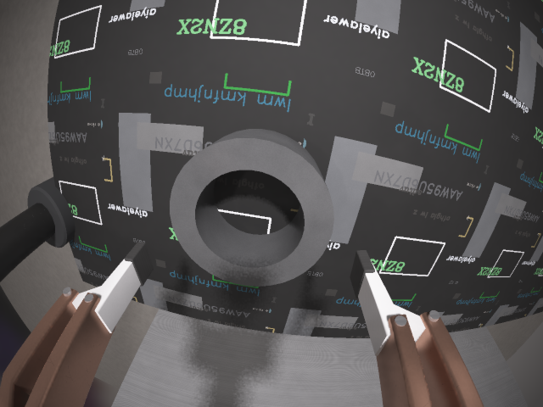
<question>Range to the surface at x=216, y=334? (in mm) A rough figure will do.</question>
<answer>approx. 591 mm</answer>
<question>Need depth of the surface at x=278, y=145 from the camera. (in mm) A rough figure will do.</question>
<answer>approx. 140 mm</answer>
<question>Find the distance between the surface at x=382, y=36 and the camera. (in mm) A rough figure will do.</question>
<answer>approx. 143 mm</answer>
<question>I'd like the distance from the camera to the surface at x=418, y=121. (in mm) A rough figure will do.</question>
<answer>approx. 169 mm</answer>
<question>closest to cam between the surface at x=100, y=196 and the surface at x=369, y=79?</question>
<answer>the surface at x=369, y=79</answer>
